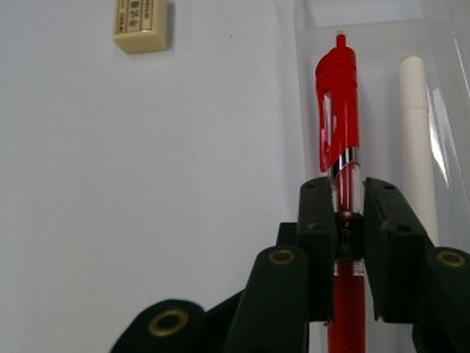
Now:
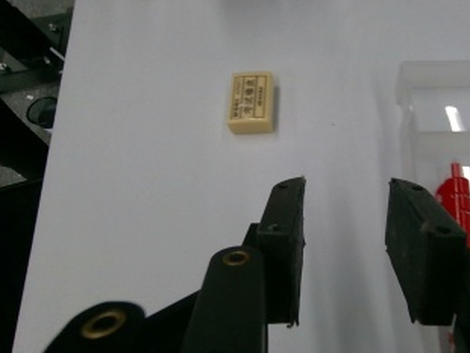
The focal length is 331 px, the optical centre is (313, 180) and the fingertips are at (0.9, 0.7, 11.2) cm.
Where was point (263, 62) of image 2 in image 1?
out of view
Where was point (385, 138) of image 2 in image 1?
[284, 47]
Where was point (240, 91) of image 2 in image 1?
[126, 4]
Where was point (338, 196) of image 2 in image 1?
[238, 121]
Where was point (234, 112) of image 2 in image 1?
[119, 27]
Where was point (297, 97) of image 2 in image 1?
[193, 12]
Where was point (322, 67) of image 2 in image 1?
out of view
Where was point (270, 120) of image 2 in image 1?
[162, 35]
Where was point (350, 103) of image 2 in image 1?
[248, 14]
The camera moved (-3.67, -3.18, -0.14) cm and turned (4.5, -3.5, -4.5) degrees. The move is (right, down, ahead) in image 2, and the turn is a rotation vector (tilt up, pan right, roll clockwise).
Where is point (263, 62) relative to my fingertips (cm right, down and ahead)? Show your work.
Same point in image 1: out of view, so can't triangulate
Depth ~ 20.1 cm
Right of the camera = (x - centre x) * depth / focal length = (263 - 313) * 20.1 / 331 = -3.0 cm
Down from the camera = (y - centre y) * depth / focal length = (62 - 180) * 20.1 / 331 = -7.2 cm
Offset = (right, down, depth) - fingertips = (-3.0, -7.2, 20.1) - (0.9, 0.7, 11.2) = (-3.9, -7.9, 8.9) cm
Would closing now pinch that exact spot? no
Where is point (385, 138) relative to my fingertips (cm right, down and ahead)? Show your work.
Same point in image 1: (284, 47)
Lens distortion: small
With the camera's turn undone = (284, 47) rotated by (-4.5, 3.5, 4.5) degrees = (314, 76)
Shift in x = 314 - 385 = -71 px
Pixels from centre = 314 - 313 = 1 px
Depth = (focal length * move right - pixels from centre * move ahead) / shift = (331 * (-3.67) - 1 * (-0.14)) / (-71) = (-1214.77 - (-0.14)) / (-71) = -1214.63 / (-71) = 17.1 cm
Right of the camera = (x - centre x) * depth / focal length = (385 - 313) * 17.1 / 331 = 3.7 cm
Down from the camera = (y - centre y) * depth / focal length = (138 - 180) * 17.1 / 331 = -2.2 cm
Offset = (right, down, depth) - fingertips = (3.7, -2.2, 17.1) - (0.9, 0.7, 11.2) = (2.8, -2.9, 5.9) cm
Would closing now pinch that exact spot? no
